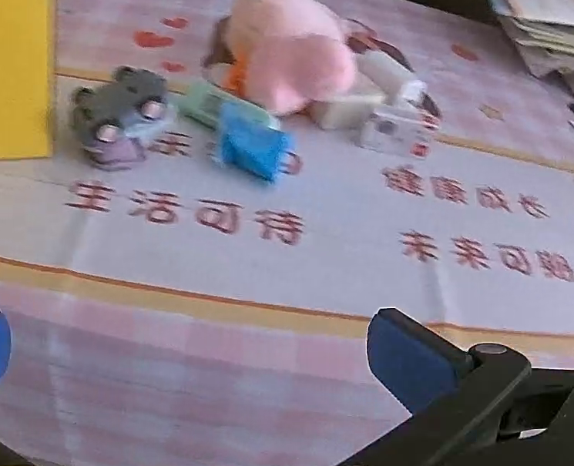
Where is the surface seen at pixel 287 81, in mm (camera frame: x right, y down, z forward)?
(1, -101, 375)

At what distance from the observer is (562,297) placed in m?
0.346

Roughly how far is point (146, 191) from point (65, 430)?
145mm

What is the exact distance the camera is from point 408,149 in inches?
16.35

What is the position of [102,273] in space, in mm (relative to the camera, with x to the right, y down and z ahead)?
(-91, 21, 274)

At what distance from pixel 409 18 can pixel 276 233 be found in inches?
17.54

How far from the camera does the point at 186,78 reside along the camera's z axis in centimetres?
42.8

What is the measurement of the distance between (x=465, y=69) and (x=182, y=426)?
0.471m

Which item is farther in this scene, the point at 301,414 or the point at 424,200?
the point at 424,200

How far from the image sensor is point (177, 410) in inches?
10.71

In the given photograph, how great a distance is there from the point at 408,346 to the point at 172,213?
0.736 ft

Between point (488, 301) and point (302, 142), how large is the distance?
0.168 metres

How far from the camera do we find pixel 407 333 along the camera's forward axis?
0.381 feet

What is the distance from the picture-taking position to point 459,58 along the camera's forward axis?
1.977ft

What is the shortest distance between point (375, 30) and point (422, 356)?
554 millimetres

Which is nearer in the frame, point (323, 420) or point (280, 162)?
point (323, 420)

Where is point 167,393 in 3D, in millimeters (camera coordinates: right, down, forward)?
(-55, 78, 266)

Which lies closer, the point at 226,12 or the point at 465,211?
the point at 465,211

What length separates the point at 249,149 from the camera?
34.4 cm

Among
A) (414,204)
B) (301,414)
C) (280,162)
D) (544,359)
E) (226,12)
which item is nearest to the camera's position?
(301,414)

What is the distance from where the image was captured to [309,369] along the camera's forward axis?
266mm

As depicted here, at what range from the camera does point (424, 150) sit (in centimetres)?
41.7

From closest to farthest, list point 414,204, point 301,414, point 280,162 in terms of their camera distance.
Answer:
point 301,414, point 280,162, point 414,204
